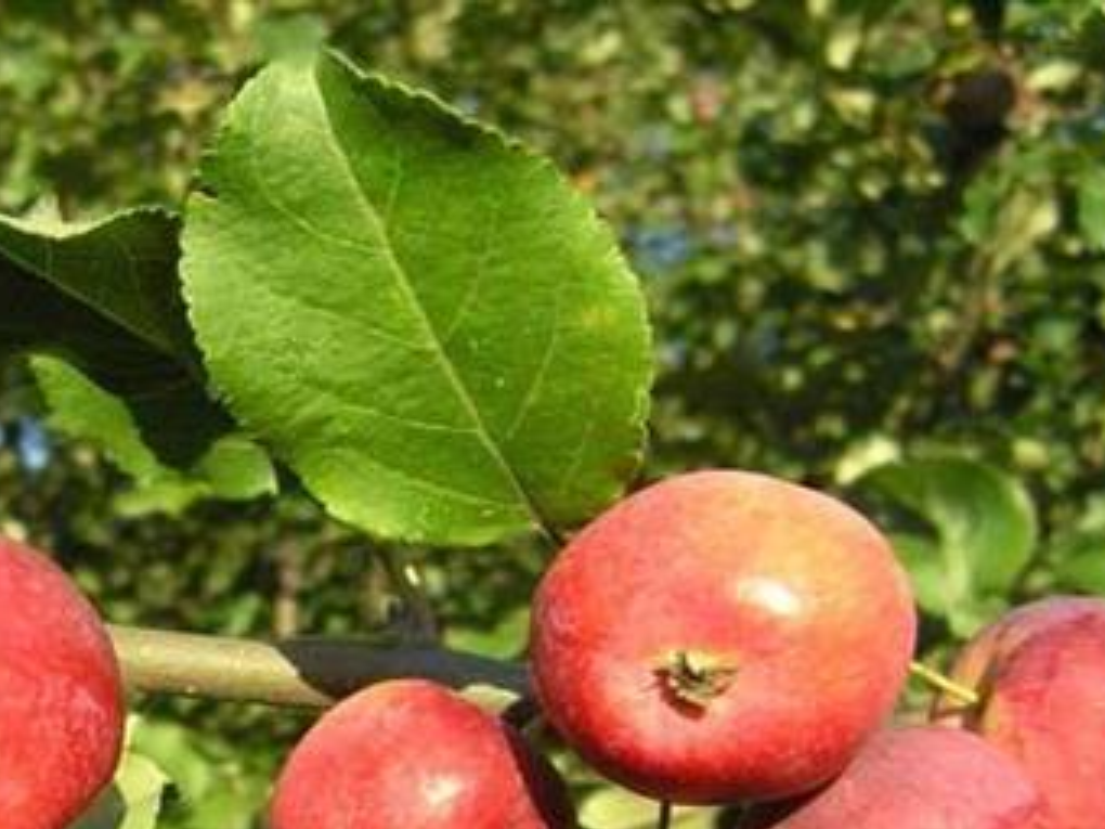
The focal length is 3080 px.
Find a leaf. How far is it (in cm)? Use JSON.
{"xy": [411, 310], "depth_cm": 35.7}
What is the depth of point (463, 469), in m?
0.370
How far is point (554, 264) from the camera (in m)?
0.352
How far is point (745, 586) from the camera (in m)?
0.335
